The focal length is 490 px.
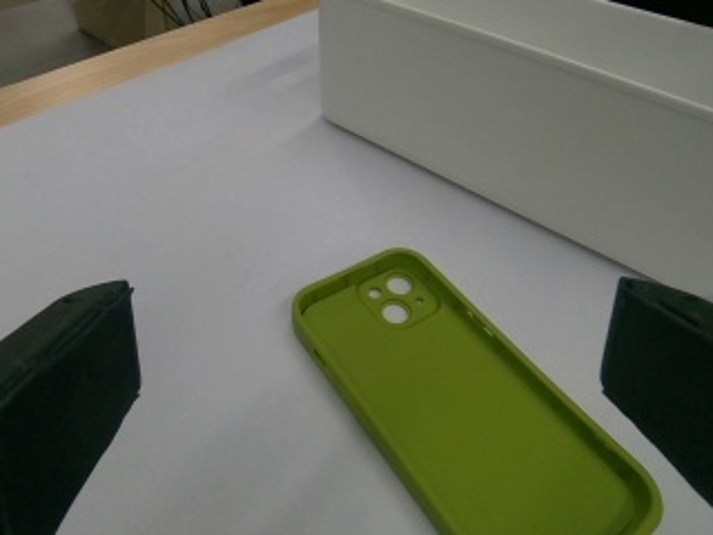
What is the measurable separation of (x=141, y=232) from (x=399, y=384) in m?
0.160

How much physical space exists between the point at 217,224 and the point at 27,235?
0.101m

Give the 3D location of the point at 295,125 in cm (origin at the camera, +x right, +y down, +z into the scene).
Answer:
(-4.4, -10.0, 34.0)

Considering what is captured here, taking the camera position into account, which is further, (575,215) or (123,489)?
(575,215)

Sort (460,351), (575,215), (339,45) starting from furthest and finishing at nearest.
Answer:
(339,45) > (575,215) > (460,351)

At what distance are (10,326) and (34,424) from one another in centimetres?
19.2

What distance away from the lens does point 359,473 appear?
0.184 meters

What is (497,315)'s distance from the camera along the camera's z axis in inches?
9.56

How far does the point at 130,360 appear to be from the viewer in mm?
81

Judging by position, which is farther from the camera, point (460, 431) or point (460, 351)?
point (460, 351)

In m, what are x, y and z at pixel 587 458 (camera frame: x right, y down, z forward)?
(0.090, 0.075, 0.197)

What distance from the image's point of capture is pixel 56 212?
0.854 ft

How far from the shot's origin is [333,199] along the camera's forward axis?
28.9 centimetres

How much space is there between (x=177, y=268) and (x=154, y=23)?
1.532m

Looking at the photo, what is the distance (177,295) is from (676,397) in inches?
8.10

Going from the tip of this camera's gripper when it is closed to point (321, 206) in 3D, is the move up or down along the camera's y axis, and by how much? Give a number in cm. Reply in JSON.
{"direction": "up", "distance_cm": 4.3}

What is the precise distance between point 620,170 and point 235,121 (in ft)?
0.790

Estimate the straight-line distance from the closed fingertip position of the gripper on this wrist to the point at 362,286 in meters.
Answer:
0.129

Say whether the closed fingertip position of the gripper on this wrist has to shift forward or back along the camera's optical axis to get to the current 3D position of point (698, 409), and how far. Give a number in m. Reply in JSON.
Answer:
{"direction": "back", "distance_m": 0.041}

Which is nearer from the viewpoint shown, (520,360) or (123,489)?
(123,489)

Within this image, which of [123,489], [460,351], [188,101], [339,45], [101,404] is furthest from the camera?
[188,101]

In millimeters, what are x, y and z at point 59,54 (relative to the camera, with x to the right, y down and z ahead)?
(-1058, -758, 1630)

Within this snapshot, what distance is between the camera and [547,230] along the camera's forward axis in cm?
28.9

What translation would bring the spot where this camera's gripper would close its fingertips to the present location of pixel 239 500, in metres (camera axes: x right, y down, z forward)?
(-0.043, 0.077, 0.058)

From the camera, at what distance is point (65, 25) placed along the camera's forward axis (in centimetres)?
178.0

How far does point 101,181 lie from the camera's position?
11.06 inches

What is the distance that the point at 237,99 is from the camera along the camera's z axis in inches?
14.11
